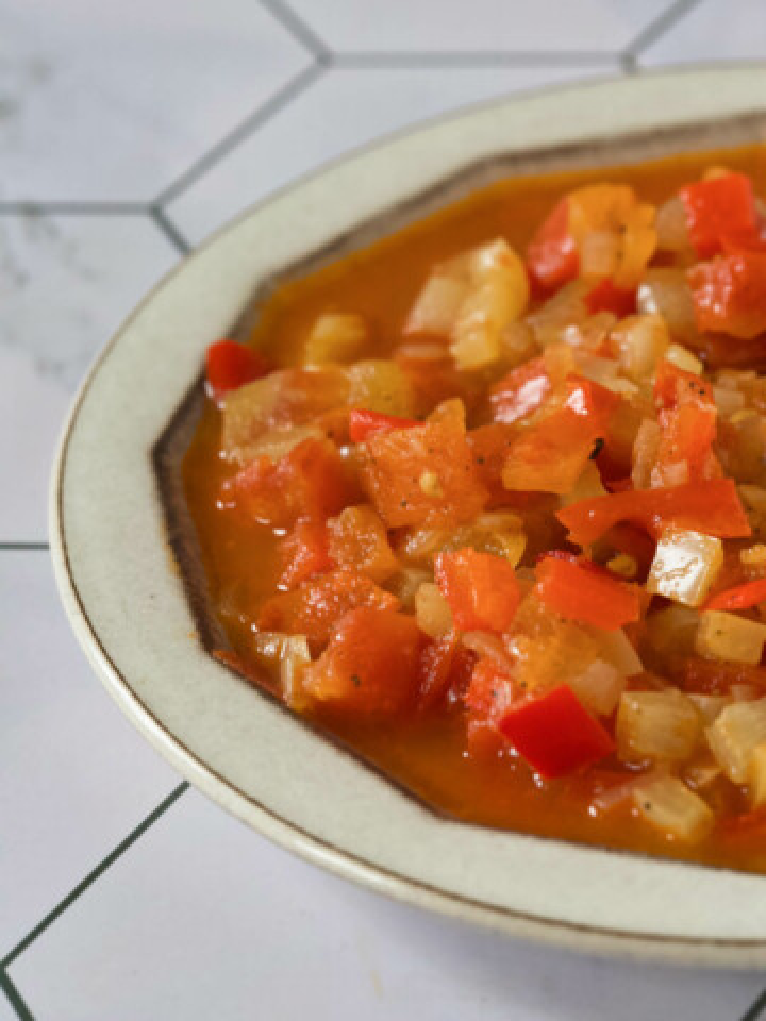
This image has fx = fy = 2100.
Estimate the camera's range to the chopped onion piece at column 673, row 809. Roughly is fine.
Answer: 330 millimetres
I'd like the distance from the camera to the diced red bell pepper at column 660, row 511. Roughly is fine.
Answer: 358 millimetres
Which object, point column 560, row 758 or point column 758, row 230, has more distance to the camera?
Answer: point column 758, row 230
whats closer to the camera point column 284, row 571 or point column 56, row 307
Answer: point column 284, row 571
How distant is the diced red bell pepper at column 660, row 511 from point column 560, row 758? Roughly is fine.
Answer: 48 millimetres
